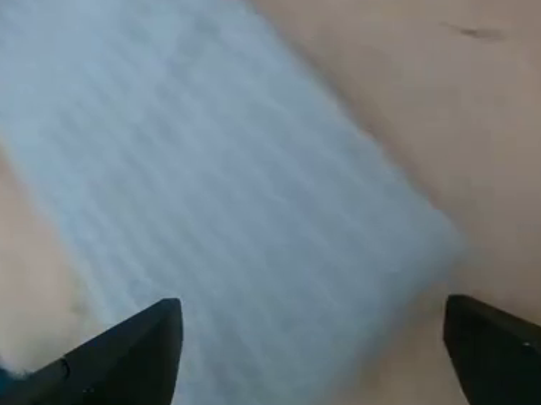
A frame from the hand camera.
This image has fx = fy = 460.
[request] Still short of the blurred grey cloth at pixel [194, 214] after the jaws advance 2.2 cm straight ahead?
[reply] Yes.
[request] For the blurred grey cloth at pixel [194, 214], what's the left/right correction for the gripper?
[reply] Left: 1.3 in.
